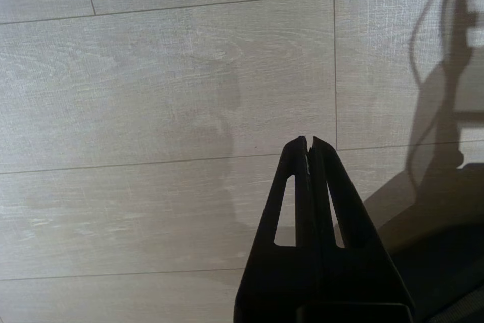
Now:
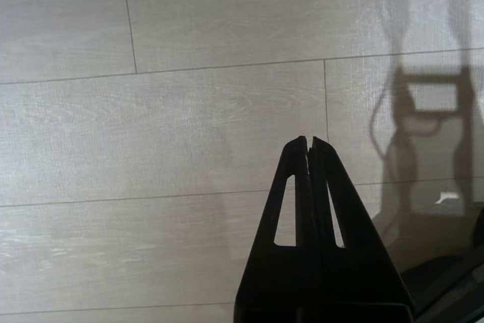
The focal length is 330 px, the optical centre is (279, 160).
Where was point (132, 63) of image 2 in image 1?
[87, 1]
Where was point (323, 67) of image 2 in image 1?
[333, 3]
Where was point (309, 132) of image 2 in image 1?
[313, 87]
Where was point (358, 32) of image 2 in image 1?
out of view
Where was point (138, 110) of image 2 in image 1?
[104, 63]
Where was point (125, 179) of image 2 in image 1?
[100, 145]
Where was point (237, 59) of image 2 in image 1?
out of view
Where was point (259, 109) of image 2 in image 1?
[252, 60]
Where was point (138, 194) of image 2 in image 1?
[117, 161]
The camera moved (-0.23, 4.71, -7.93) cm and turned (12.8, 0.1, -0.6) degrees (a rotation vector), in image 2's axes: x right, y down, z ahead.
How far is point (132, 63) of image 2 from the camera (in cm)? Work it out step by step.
Match in image 1: (87, 1)
Lens distortion: small
Without the rotation = (87, 1) rotated by (-12.8, -0.1, 0.6) degrees = (102, 82)
Parallax in x = 102 - 132 = -30 px
Pixels from centre = 102 - 279 = -177 px
Depth = (focal length * move right - pixels from centre * move ahead) / parallax = (330 * (-0.23) - (-177) * (-7.93)) / (-30) = (-75.9 - 1403.61) / (-30) = -1479.51 / (-30) = 49.3 cm
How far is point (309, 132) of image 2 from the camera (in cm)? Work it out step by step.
Match in image 1: (313, 87)
Lens distortion: small
Without the rotation = (313, 87) rotated by (-12.8, -0.1, 0.6) degrees = (312, 162)
Parallax in y = 162 - 132 = 30 px
Pixels from centre = 162 - 160 = 2 px
Depth = (focal length * move down - pixels from centre * move ahead) / parallax = (330 * 4.71 - 2 * (-7.93)) / 30 = (1554.3 - (-15.86)) / 30 = 1570.16 / 30 = 52.3 cm
